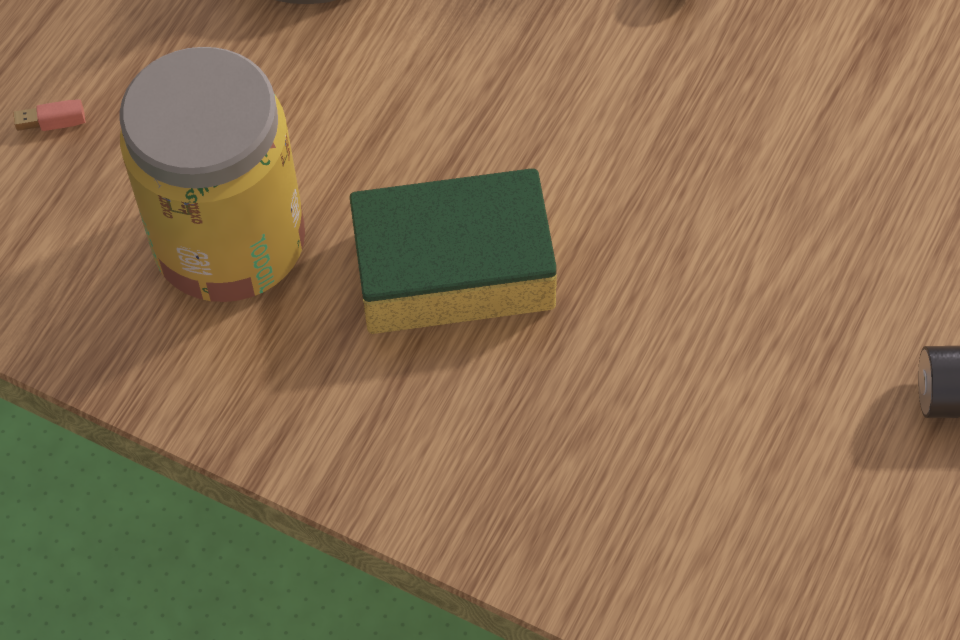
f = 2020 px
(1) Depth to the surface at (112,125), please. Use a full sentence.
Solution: The surface at (112,125) sits 1027 mm from the camera.
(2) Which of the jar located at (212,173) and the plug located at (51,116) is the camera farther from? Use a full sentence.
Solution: Measured from the camera, the farther of the jar located at (212,173) and the plug located at (51,116) is the plug.
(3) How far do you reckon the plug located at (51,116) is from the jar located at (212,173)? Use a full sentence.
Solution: The segment joining the plug located at (51,116) and the jar located at (212,173) has a length of 173 mm.
